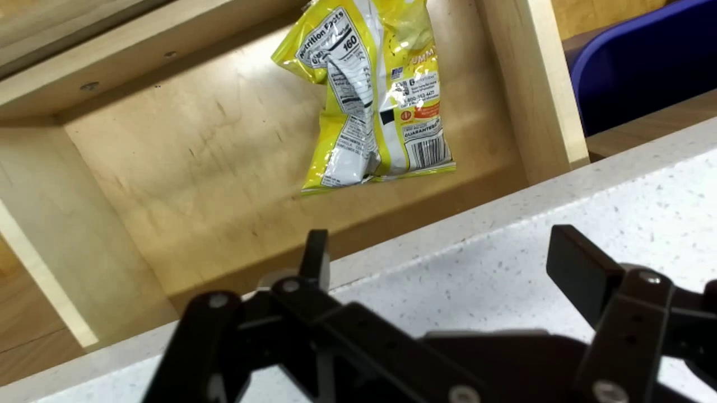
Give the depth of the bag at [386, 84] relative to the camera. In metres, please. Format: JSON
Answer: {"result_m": 0.282}
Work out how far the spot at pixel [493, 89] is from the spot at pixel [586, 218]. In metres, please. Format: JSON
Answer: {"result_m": 0.167}
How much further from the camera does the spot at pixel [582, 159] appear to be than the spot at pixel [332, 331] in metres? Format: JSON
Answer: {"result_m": 0.167}
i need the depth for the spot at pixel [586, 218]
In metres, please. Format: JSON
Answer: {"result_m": 0.202}
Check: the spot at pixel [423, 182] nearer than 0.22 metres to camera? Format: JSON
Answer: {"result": false}
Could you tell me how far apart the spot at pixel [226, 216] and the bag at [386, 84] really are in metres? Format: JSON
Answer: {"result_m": 0.180}
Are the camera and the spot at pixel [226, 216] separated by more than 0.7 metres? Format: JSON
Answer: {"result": false}
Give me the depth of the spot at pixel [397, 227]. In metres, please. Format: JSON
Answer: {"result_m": 0.368}
